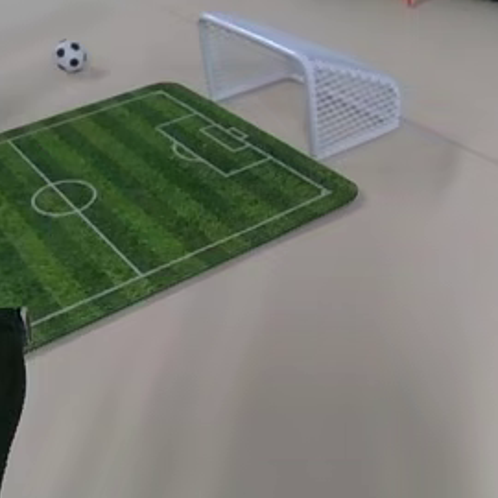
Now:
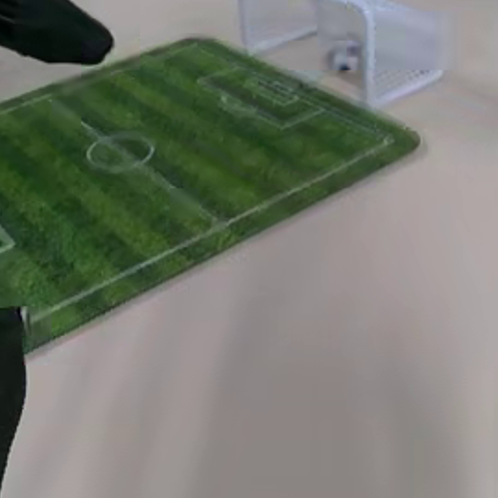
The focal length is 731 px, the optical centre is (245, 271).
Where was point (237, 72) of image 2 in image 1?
[193, 120]
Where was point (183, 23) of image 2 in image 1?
[157, 68]
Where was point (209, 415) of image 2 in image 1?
[92, 469]
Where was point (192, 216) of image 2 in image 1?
[115, 266]
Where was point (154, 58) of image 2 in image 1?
[119, 103]
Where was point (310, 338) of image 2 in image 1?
[208, 392]
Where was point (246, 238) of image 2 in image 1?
[162, 290]
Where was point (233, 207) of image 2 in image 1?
[157, 257]
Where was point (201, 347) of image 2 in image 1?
[100, 398]
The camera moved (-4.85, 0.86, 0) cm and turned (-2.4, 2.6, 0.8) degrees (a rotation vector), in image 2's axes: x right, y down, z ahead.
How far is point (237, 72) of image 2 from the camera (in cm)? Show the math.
In image 1: (193, 120)
Lens distortion: small
With the camera's turn undone = (193, 120) rotated by (2.4, -2.6, -0.8) degrees = (157, 88)
Shift in x = 157 − 237 = -80 px
Pixels from centre = 157 − 245 = -88 px
Depth = (focal length × move right − pixels from centre × move ahead) / shift = (731 × (-4.85) − (-88) × 0) / (-80) = (-3545.35 − 0) / (-80) = -3545.35 / (-80) = 44.3 cm
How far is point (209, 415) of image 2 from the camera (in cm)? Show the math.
In image 1: (92, 469)
Lens distortion: small
With the camera's turn undone = (92, 469) rotated by (2.4, -2.6, -0.8) degrees = (61, 441)
Shift in x = 61 − 209 = -148 px
Pixels from centre = 61 − 245 = -184 px
Depth = (focal length × move right − pixels from centre × move ahead) / shift = (731 × (-4.85) − (-184) × 0) / (-148) = (-3545.35 − 0) / (-148) = -3545.35 / (-148) = 24.0 cm
